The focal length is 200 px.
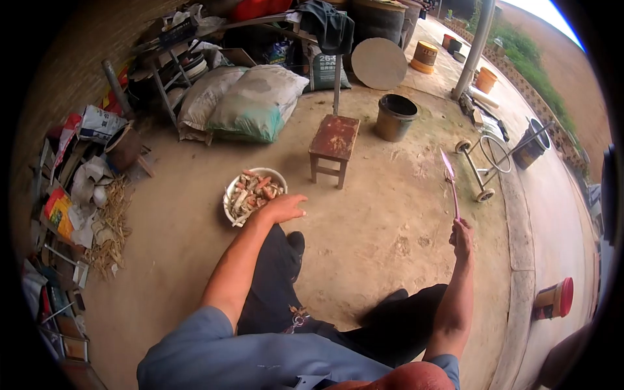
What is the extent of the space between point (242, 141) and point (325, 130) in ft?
2.23

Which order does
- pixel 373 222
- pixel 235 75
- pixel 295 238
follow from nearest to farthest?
1. pixel 295 238
2. pixel 373 222
3. pixel 235 75

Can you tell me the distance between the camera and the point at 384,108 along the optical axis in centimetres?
111.1

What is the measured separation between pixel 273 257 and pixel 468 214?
122.3 cm

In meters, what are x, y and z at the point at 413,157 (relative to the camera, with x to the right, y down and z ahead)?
(0.681, -0.260, 1.217)

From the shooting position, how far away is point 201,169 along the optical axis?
1276mm

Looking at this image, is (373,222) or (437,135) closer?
(373,222)

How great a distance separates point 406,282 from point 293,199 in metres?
0.75

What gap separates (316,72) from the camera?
1408 millimetres

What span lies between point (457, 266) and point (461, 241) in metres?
0.07

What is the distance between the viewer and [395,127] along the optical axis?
1138mm

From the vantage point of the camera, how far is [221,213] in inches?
43.21

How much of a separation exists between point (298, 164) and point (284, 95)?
0.48 meters

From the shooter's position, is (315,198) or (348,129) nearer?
(348,129)

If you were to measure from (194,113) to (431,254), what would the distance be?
180.3 centimetres

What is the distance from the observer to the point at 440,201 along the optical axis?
3.520 ft

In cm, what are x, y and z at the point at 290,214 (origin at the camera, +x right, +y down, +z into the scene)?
(-5.8, 4.7, 51.3)

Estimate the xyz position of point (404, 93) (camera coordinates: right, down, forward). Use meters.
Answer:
(0.871, -0.981, 1.574)

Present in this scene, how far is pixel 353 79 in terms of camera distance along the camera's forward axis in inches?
63.03

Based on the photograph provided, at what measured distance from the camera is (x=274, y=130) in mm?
1127

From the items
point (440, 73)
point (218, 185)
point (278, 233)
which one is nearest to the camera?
point (278, 233)

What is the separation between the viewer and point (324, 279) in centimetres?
89.3

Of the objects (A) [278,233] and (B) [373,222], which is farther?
(B) [373,222]
